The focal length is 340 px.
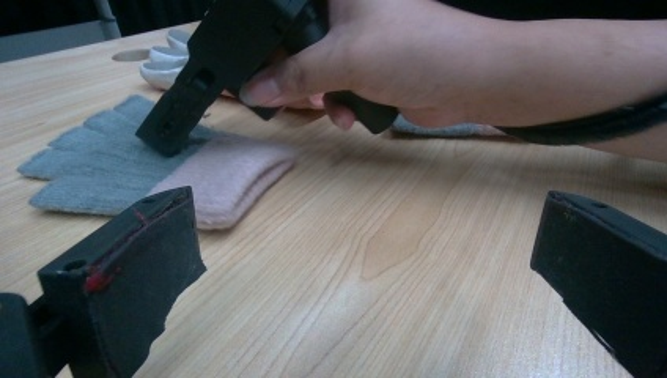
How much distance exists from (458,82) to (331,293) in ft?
0.395

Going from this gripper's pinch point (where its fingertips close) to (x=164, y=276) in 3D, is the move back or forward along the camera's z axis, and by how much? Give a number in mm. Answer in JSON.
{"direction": "back", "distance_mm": 38}

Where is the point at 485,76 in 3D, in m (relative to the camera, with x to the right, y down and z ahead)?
(0.075, -0.056, 0.169)

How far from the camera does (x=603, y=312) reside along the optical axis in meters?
0.070

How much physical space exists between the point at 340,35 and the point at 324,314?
0.135 meters

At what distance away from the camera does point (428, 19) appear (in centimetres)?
16.9

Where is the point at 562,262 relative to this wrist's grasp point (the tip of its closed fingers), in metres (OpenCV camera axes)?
(0.045, 0.010, -0.033)

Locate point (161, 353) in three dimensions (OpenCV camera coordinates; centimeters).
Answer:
(-6.5, 6.2, 12.8)

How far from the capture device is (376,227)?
7.27 inches

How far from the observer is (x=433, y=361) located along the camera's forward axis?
0.421 feet

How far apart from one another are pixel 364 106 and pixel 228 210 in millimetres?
100

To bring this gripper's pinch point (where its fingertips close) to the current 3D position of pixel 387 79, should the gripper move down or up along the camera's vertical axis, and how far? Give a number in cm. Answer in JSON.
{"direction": "up", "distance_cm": 6.4}

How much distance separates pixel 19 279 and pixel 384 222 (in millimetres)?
174

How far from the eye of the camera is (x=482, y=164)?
0.772 ft

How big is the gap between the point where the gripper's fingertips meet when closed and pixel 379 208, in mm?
85

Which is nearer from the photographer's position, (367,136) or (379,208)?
(379,208)

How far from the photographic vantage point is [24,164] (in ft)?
0.702

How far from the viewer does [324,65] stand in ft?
0.580

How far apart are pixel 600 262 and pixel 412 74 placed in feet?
0.415

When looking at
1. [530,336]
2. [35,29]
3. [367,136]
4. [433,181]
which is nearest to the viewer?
[530,336]

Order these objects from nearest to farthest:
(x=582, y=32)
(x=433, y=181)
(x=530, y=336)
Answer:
(x=530, y=336) → (x=582, y=32) → (x=433, y=181)

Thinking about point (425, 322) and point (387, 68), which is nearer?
point (425, 322)

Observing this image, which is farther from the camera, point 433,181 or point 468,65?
point 433,181

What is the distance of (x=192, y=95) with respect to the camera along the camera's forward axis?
179 mm

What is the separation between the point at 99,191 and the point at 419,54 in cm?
18.7

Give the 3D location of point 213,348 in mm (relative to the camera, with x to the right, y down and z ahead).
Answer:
(-46, 61, 130)

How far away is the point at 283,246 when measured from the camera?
6.77 inches
